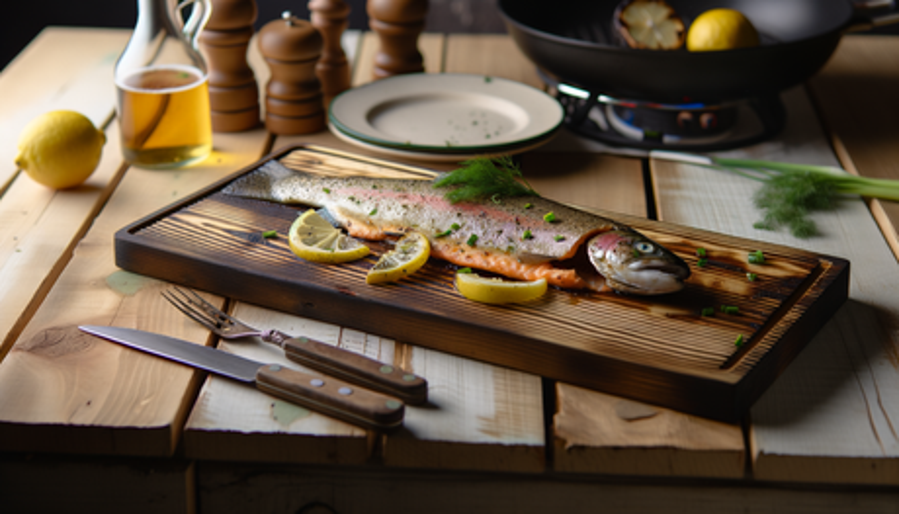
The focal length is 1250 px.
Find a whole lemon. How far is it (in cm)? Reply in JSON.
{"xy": [59, 149], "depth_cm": 102.6}
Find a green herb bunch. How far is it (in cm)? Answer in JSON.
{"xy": [485, 180], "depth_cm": 93.9}
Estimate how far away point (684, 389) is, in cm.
78.2
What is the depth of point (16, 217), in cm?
101.0
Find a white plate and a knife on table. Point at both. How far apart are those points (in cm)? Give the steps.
White plate: at (446, 114), depth ≈ 117.3 cm
Knife on table: at (270, 380), depth ≈ 79.2 cm
Difference across the image ≈ 23.8 cm
Depth difference = 117.3 - 79.2 = 38.1 cm
Distance = √(difference across the image² + depth difference²) = √(23.8² + 38.1²) = 44.9 cm
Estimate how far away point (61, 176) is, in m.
1.042
